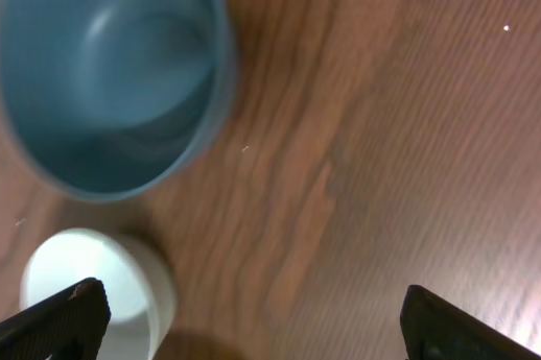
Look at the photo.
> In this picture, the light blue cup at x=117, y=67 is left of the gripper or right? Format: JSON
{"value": "left"}
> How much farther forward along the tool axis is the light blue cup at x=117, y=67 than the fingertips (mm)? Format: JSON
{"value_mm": 201}
